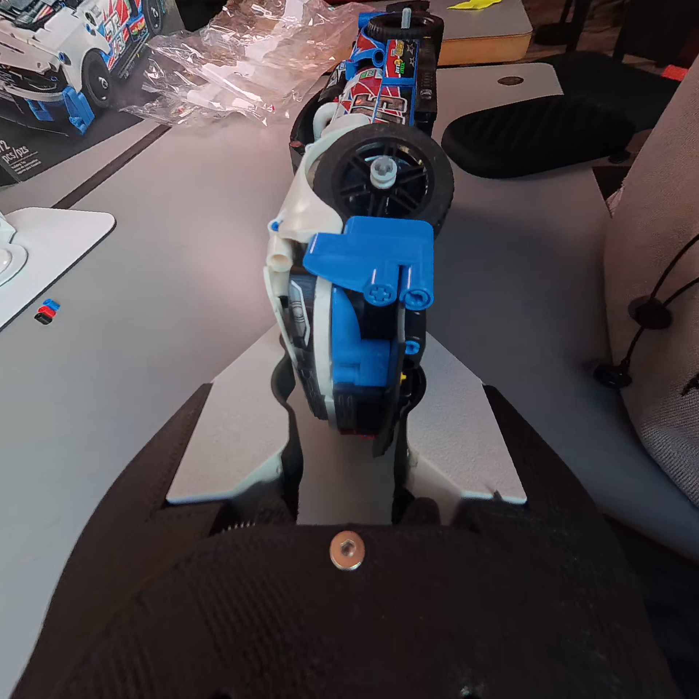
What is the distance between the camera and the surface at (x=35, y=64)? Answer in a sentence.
It's about 386 mm away.
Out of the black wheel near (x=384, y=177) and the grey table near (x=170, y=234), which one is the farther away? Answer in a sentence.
The more distant is the grey table.
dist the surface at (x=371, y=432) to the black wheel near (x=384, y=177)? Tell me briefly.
Close to 85 mm.
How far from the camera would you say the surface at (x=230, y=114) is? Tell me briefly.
482 mm from the camera.
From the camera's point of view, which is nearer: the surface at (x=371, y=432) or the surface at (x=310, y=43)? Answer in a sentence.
The surface at (x=371, y=432) sits closer.
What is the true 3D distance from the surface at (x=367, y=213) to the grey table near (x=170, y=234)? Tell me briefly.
Roughly 302 mm in a straight line.
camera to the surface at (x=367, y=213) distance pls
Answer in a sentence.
It's about 88 mm away.
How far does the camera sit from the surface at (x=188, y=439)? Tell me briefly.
About 74 mm.
